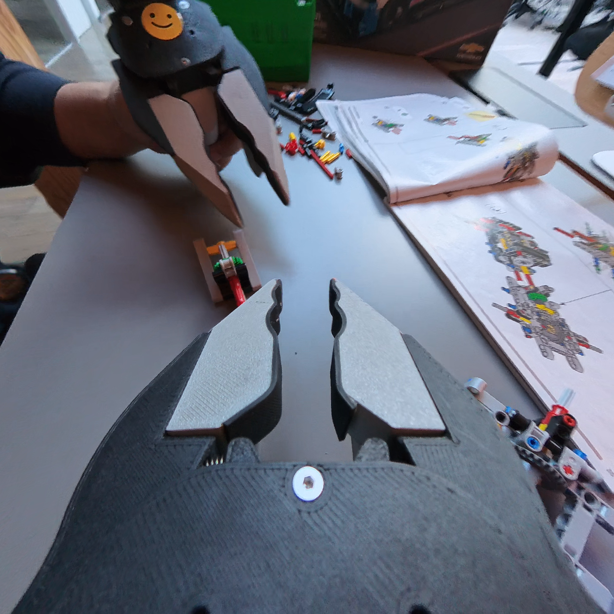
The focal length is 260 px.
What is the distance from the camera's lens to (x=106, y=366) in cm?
17.6

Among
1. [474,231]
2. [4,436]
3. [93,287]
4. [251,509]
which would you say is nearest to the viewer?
[251,509]

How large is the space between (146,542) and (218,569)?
1.3cm

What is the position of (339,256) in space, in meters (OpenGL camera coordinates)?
(0.029, 0.046, -0.235)

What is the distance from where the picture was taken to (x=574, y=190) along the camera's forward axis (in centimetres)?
29.2

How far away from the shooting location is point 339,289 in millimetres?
124

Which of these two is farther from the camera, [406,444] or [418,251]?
[418,251]

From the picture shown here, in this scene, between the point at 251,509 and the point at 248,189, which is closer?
the point at 251,509

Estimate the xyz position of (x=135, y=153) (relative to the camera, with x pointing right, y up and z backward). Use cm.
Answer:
(-21.8, 19.5, -32.7)

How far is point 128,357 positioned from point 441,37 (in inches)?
30.38

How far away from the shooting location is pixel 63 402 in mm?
163

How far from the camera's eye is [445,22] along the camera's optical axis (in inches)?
19.59

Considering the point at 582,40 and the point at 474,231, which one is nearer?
the point at 474,231

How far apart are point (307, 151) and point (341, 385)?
13.10 inches

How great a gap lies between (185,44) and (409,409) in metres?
0.265

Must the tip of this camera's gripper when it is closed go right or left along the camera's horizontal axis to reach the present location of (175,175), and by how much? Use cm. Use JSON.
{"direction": "left", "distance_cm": 15.4}

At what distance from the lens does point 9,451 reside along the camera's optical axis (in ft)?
0.487

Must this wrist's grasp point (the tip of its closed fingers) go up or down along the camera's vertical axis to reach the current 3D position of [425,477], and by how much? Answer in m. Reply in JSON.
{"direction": "down", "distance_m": 0.048}

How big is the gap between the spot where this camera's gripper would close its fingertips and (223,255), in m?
0.081

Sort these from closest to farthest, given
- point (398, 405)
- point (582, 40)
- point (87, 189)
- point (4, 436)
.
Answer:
point (398, 405)
point (4, 436)
point (87, 189)
point (582, 40)

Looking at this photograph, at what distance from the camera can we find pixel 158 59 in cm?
17.6

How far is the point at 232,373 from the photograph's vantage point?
7.8 centimetres

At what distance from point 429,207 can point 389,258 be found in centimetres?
8.6

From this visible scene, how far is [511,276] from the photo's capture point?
0.218 meters

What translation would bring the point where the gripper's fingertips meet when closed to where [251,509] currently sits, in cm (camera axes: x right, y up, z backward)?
(-0.9, -5.0, 10.7)

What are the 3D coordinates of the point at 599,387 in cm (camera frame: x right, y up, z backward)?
(19.0, -5.2, -16.8)

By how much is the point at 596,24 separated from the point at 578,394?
14.323 ft
